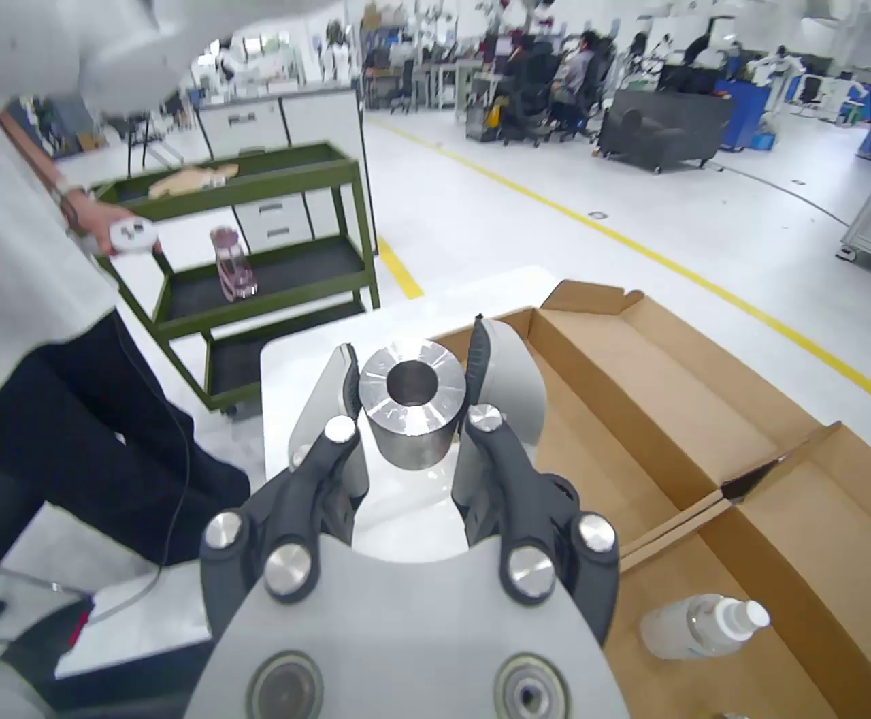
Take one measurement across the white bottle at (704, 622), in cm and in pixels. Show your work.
True size ≈ 4.2 cm
Edges: (700, 594), (709, 658)
Apparent size = √((709 - 700)² + (658 - 594)²) = 65 px
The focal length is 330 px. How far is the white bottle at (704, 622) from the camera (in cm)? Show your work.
Depth = focal length · true size / apparent size = 330 · 4.2 / 65 = 21.3 cm
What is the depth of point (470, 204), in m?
2.456
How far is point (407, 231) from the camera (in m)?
2.194
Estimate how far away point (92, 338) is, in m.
0.527
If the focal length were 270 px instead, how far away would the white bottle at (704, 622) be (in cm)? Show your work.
Depth = focal length · true size / apparent size = 270 · 4.2 / 65 = 17.4 cm
